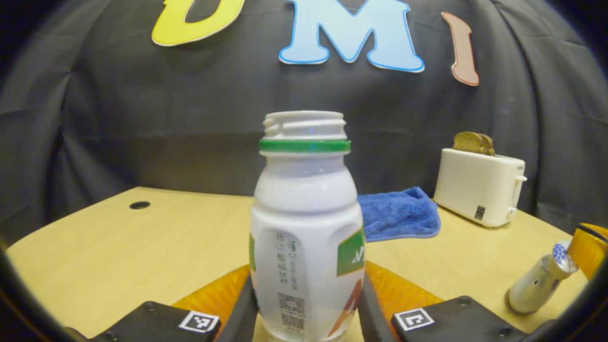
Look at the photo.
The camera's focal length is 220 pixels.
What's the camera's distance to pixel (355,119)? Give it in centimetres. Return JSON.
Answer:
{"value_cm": 46.2}
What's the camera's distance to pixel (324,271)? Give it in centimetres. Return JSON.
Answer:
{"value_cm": 8.0}
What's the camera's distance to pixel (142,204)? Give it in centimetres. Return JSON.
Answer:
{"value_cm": 41.6}
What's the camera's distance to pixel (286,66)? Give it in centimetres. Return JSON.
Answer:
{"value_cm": 43.1}
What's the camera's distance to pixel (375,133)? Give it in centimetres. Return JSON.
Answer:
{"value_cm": 47.0}
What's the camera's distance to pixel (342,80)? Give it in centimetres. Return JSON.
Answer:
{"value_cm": 43.7}
